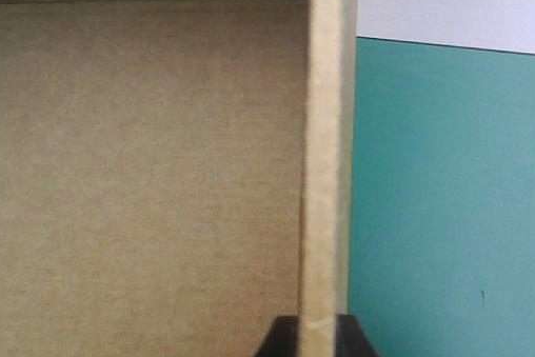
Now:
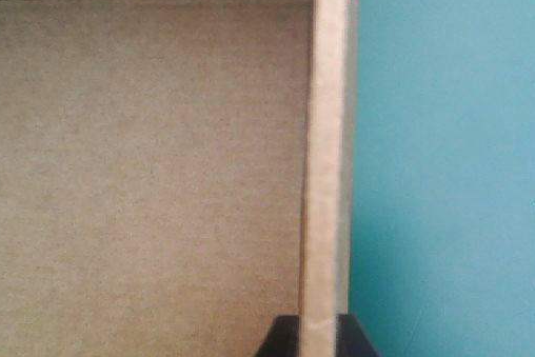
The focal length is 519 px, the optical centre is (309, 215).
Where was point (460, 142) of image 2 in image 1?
[422, 233]
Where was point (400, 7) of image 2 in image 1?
[396, 119]
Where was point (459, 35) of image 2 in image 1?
[438, 148]
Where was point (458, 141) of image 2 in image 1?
[421, 231]
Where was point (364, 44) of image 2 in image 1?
[363, 143]
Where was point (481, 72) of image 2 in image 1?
[450, 179]
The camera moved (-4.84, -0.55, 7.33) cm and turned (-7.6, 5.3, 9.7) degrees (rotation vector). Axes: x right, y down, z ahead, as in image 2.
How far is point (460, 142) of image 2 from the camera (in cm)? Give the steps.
Same point in image 1: (422, 233)
Lens distortion: small
With the camera's turn undone = (422, 233) rotated by (7.6, -5.3, -9.7) degrees = (369, 149)
Parallax in x = 369 - 460 = -91 px
Pixels from centre = 369 - 309 = 60 px
Depth = (focal length · move right - pixels from centre · move ahead) / parallax = (519 · (-4.84) - 60 · 7.33) / (-91) = (-2511.96 - 439.8) / (-91) = -2951.76 / (-91) = 32.4 cm
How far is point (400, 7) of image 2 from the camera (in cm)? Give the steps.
Same point in image 1: (396, 119)
Lens distortion: small
With the camera's turn undone = (396, 119) rotated by (7.6, -5.3, -9.7) degrees = (326, 37)
Parallax in x = 326 - 400 = -74 px
Pixels from centre = 326 - 309 = 17 px
Depth = (focal length · move right - pixels from centre · move ahead) / parallax = (519 · (-4.84) - 17 · 7.33) / (-74) = (-2511.96 - 124.61) / (-74) = -2636.57 / (-74) = 35.6 cm
